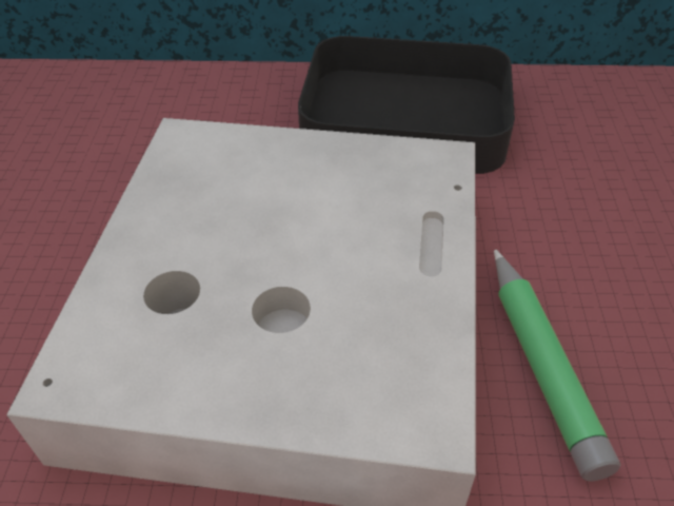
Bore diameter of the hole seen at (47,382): 0.4 centimeters
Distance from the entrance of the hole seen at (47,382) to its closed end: 0.4 centimeters
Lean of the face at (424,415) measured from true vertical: 90°
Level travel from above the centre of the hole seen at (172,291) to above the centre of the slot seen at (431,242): 13.0 centimeters
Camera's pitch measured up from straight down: 43°
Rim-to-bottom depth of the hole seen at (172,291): 2.9 centimeters
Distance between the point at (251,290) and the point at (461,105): 25.5 centimeters
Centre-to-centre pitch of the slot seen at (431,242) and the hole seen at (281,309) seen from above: 8.5 centimeters
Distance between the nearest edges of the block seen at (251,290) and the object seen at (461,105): 2.7 centimeters
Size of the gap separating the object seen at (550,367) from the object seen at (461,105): 7.8 centimeters
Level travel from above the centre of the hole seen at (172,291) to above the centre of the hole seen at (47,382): 6.7 centimeters
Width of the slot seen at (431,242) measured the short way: 1.1 centimeters
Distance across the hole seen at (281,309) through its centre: 2.7 centimeters
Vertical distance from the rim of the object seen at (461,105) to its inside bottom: 2.9 centimeters
